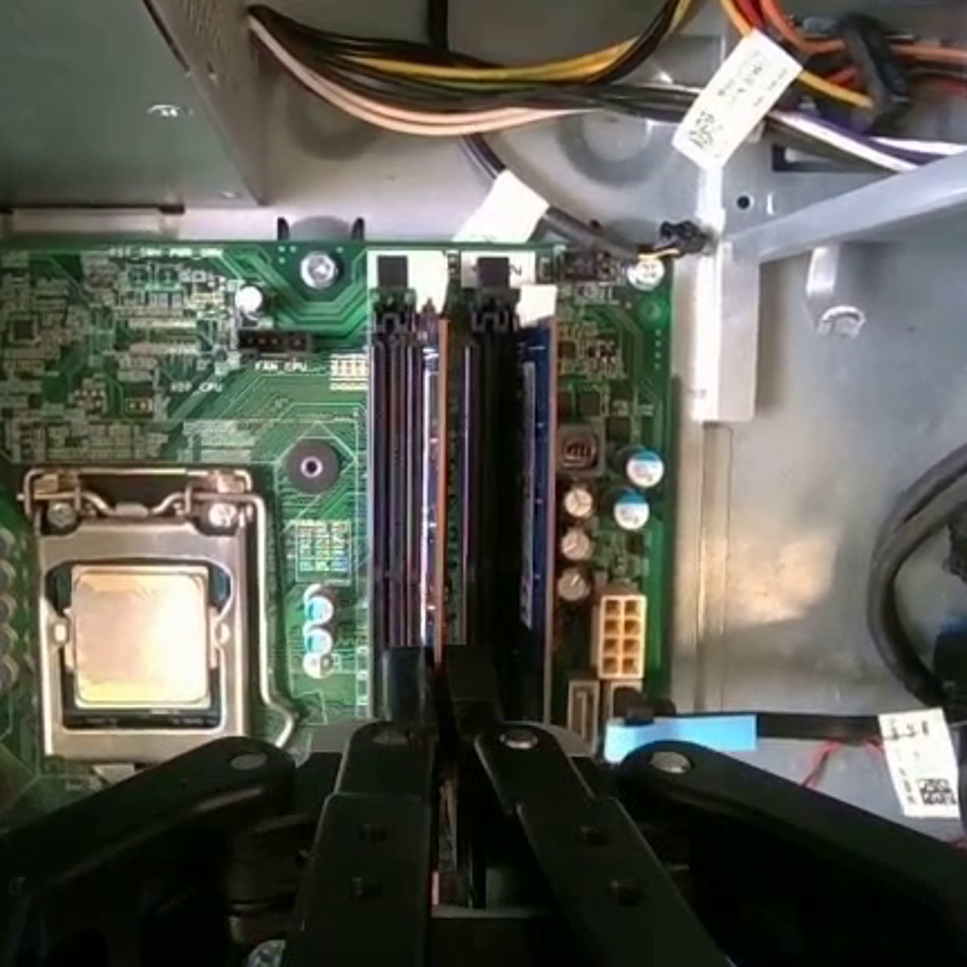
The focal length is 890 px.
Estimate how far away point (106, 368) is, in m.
0.195
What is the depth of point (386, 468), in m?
0.190
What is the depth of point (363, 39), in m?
0.185
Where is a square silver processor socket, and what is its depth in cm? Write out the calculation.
Pixel: (139, 618)
Edge pixels: (141, 565), (141, 708)
Size in the image = 708 − 565 = 143 px
True size ≈ 3.2 cm
Depth = focal length × true size / size in the image = 890 × 3.2 / 143 = 19.9 cm
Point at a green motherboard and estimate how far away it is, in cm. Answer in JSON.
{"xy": [45, 518], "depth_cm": 19.5}
